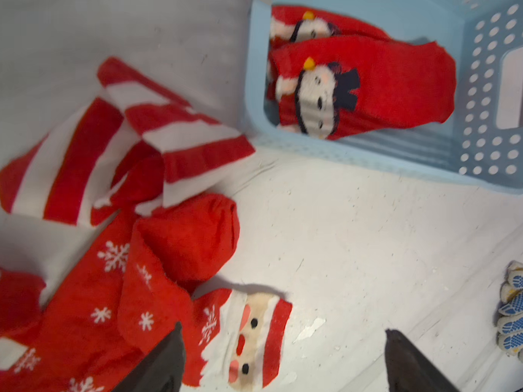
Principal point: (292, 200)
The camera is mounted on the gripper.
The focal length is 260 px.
the fingertips are the origin. camera axes are x right, y down, z forward. where is the Santa sock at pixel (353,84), in cm?

(6.0, -15.1, 14.4)

